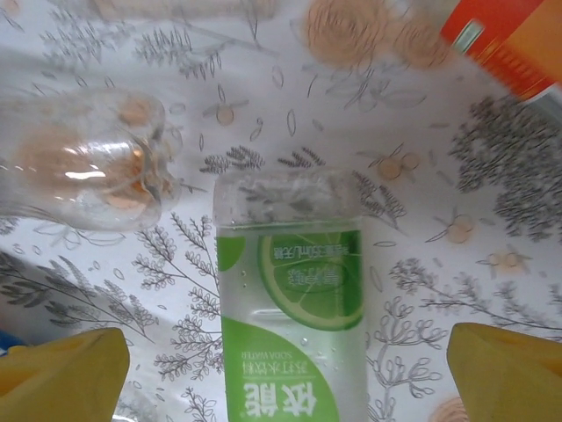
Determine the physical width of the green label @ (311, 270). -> 1.4 in.
